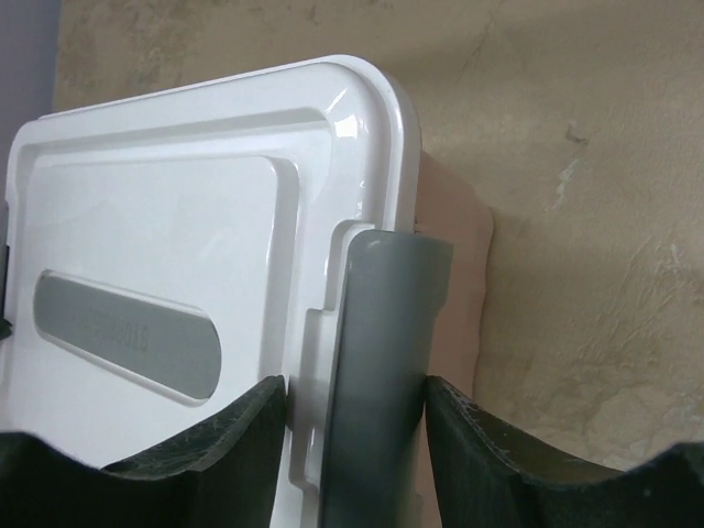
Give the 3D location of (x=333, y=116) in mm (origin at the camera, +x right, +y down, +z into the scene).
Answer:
(-5, -44, 142)

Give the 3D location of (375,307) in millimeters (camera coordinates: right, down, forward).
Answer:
(6, 11, 124)

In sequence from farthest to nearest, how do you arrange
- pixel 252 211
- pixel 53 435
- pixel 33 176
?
pixel 33 176
pixel 53 435
pixel 252 211

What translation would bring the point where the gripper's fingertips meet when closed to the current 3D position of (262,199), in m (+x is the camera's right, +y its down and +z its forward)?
(-0.031, -0.059, 0.014)

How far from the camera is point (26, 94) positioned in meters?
0.641

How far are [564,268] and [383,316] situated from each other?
0.160 meters

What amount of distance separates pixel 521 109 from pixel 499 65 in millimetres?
31

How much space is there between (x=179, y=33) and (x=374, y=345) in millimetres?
465

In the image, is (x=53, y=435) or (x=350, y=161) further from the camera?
(x=53, y=435)

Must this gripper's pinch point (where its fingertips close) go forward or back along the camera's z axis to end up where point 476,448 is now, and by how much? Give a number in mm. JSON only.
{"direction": "back", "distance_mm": 61}

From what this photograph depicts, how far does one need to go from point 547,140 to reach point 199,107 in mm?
179

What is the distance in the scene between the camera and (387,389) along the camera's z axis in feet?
0.406

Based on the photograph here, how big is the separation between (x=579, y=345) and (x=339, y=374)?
165 mm

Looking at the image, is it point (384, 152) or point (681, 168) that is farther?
point (681, 168)

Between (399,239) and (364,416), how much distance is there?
0.047m

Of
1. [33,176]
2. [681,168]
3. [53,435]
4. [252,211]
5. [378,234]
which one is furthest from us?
[33,176]

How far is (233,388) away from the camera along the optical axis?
0.163 metres

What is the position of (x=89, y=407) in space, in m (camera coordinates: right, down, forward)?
(-0.123, 0.067, 0.223)

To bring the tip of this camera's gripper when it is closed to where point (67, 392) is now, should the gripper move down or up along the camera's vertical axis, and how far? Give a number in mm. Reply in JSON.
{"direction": "down", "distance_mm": 26}

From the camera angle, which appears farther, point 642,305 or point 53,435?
point 53,435

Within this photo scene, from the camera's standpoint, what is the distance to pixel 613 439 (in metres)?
0.228

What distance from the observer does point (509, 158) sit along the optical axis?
0.267m

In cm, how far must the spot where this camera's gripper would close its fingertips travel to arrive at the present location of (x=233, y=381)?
4.5

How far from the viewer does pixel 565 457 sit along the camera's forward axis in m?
0.078

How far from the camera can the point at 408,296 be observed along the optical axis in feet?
0.409

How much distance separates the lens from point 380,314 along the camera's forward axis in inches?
4.88

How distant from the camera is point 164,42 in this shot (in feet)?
1.609
